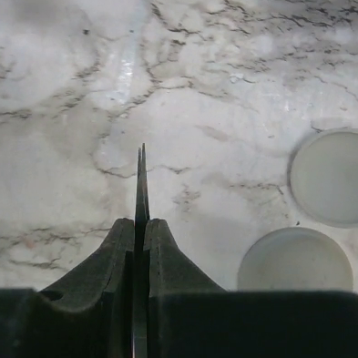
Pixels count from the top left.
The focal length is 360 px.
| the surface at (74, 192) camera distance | 0.22 m |
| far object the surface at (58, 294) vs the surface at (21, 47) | the surface at (21, 47) |
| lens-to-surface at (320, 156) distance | 0.20 m |
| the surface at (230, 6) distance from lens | 0.20 m |
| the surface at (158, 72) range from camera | 0.20 m |
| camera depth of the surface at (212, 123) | 0.21 m |
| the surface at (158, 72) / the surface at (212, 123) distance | 0.04 m |
